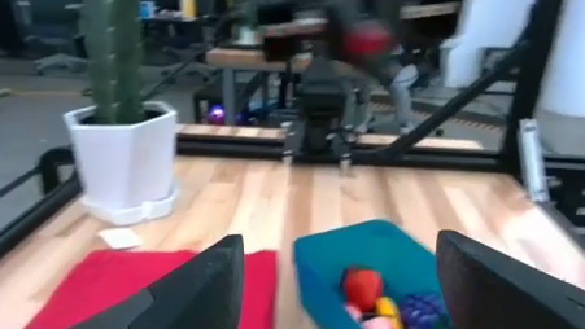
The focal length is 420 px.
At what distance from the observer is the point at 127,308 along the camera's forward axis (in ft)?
0.218

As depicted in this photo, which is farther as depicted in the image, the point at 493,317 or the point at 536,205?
the point at 536,205

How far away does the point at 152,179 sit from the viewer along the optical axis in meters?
0.573

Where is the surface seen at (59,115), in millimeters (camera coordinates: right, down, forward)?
(-1998, -415, 3631)

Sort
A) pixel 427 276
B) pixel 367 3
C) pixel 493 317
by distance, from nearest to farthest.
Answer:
pixel 493 317 → pixel 367 3 → pixel 427 276

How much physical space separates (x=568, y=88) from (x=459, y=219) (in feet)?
13.252

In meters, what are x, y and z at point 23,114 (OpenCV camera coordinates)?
(-2.301, -0.427, 3.633)

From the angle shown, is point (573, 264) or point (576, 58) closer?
point (573, 264)

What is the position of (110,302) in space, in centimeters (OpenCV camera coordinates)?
(-18.5, 14.1, 42.5)

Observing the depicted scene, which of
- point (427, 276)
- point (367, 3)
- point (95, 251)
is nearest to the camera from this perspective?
point (367, 3)

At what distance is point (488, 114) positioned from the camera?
3.368m

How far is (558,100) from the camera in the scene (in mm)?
3908

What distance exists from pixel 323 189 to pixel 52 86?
460.3 centimetres

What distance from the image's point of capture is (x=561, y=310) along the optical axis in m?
0.063

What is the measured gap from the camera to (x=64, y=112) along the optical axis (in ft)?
12.190

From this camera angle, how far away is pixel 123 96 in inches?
21.42

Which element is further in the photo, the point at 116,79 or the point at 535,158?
the point at 535,158

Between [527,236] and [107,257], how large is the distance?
561 mm

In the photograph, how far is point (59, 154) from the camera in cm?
69.8

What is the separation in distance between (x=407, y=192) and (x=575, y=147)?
325.1cm

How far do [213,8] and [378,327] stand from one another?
400.5 centimetres

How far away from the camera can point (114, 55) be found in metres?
0.521

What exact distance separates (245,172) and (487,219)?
0.407m
